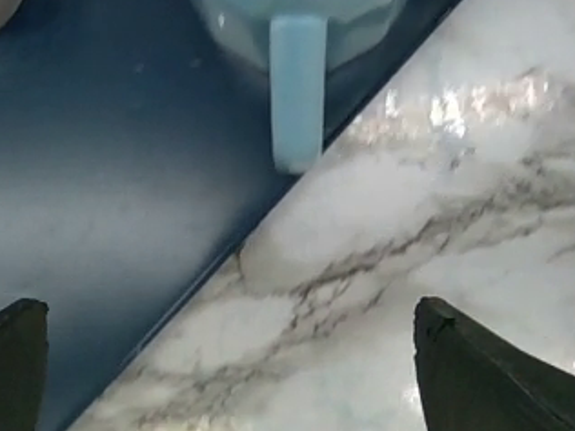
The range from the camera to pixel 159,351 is 27.9 cm.
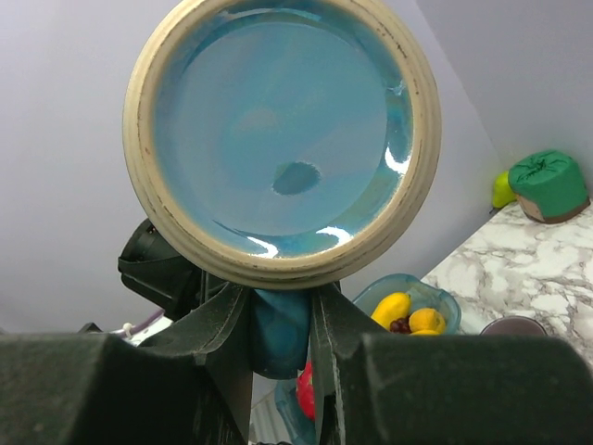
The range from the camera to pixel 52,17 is 59.4 cm.
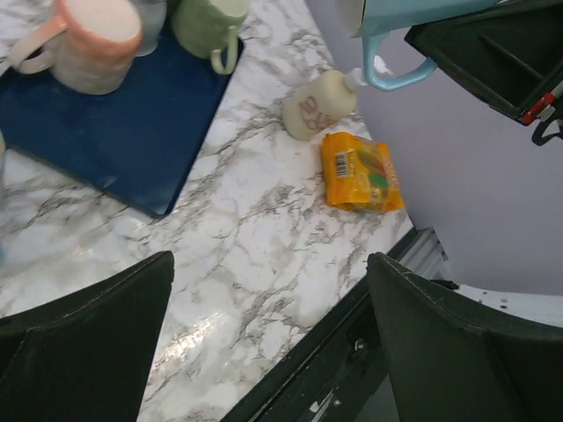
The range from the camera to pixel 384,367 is 60.8 cm.
